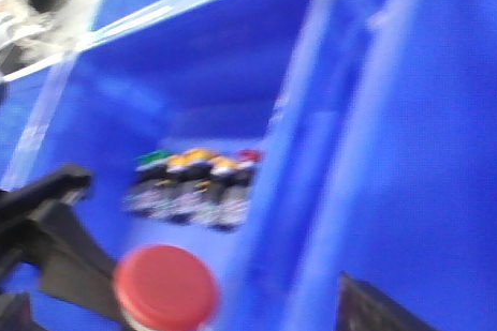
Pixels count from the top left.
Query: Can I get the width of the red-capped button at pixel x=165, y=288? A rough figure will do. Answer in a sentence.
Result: The physical width of the red-capped button at pixel x=165, y=288 comes out to 4 centimeters.
